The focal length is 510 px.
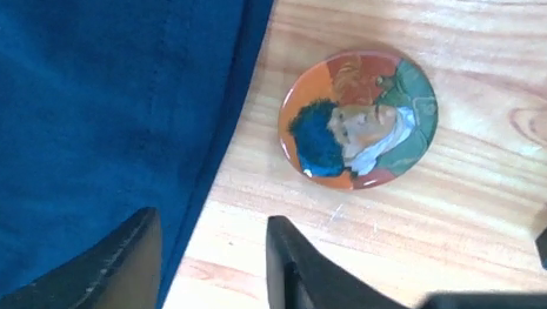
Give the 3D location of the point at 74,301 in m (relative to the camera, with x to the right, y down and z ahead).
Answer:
(-0.032, 0.024, 0.078)

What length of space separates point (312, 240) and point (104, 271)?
3.68 inches

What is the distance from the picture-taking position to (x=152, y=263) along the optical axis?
0.13 m

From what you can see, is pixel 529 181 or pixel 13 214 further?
pixel 13 214

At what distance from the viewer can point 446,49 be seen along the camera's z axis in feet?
0.44

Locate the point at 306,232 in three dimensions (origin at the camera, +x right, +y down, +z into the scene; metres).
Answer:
(0.011, 0.026, 0.173)

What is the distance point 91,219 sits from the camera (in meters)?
0.18

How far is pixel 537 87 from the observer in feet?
0.45

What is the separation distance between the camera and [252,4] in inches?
5.21

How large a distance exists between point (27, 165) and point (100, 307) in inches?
4.25

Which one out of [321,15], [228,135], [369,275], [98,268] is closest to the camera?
[98,268]

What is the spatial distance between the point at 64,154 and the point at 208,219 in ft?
0.18

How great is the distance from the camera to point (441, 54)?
13.5 cm

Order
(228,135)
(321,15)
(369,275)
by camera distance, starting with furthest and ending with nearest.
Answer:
1. (369,275)
2. (228,135)
3. (321,15)

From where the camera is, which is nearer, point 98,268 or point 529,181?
point 98,268

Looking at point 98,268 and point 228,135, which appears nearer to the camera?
point 98,268

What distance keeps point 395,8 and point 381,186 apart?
5.5cm

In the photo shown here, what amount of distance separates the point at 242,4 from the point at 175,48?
0.02 meters

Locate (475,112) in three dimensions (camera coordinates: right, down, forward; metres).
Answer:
(0.055, -0.011, 0.142)

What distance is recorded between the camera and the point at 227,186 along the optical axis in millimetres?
166

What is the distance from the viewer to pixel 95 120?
6.16 inches

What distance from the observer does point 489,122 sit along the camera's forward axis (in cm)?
14.3

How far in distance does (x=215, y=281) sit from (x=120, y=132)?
0.07m
